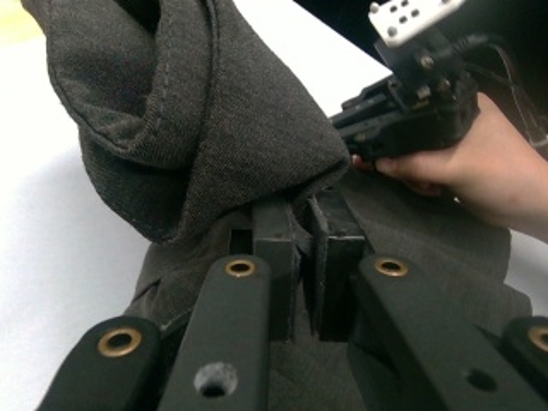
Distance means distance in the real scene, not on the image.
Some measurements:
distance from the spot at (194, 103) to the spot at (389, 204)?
Approximately 23.2 centimetres.
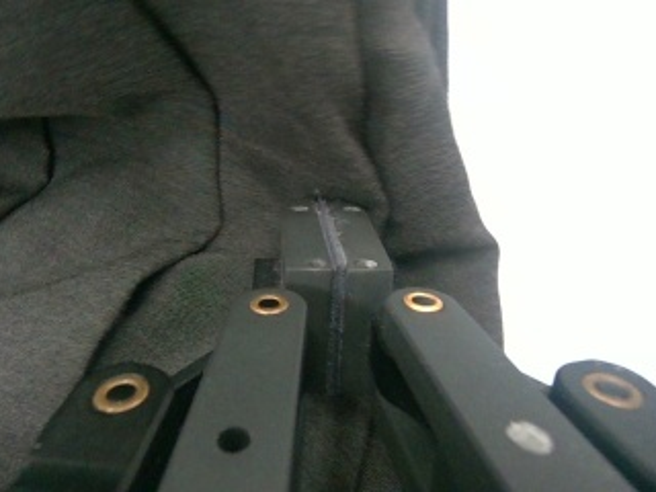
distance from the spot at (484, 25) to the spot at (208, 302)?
Approximately 13.6 centimetres.
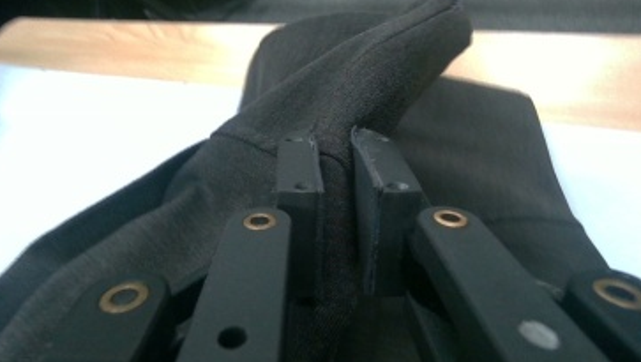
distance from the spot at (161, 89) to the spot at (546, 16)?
Approximately 129.0 centimetres.
